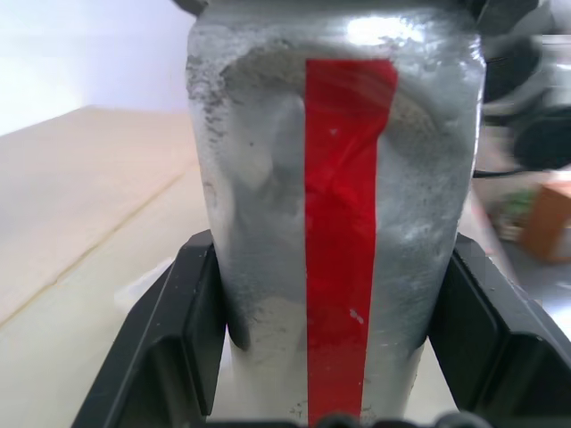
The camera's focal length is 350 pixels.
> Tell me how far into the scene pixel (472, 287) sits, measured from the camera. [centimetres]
~6.5 cm
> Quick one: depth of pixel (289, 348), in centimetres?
~7.0 cm
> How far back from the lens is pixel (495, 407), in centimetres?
~6.4 cm
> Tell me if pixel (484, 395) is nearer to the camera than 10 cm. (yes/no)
yes
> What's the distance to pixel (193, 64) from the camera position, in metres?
~0.059 m
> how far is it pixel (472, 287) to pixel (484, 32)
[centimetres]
~4.5 cm
